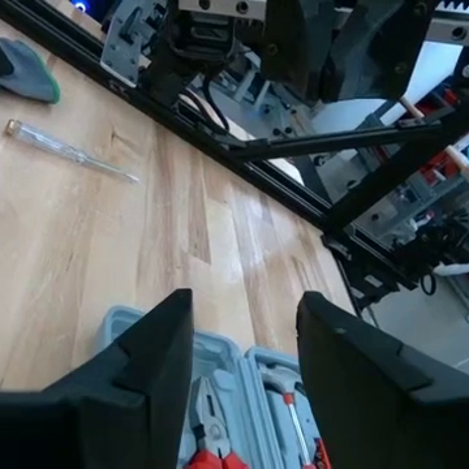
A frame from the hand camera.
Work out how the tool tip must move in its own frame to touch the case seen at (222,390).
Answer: 2 millimeters left; 154 millimeters down; 155 millimeters forward
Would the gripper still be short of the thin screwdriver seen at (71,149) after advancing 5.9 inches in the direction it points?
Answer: yep
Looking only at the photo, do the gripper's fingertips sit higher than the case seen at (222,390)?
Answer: yep
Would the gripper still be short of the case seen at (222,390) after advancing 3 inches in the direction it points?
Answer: yep
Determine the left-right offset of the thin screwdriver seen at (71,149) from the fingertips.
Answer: 141 millimeters left
